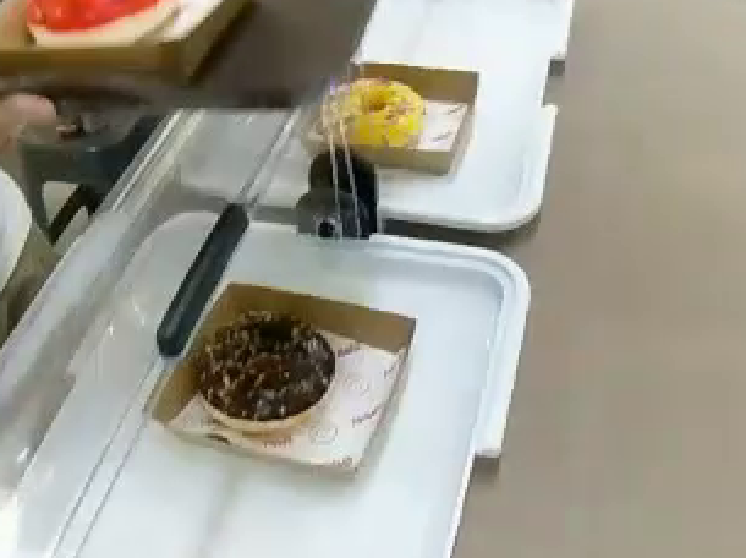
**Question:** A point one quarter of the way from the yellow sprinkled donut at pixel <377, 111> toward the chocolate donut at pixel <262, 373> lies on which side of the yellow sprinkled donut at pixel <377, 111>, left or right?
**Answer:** left

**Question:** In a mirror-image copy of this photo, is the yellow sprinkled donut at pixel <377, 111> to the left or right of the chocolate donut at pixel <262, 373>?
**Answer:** left

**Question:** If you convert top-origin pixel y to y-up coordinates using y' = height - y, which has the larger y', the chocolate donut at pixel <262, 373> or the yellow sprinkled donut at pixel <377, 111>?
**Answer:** the yellow sprinkled donut

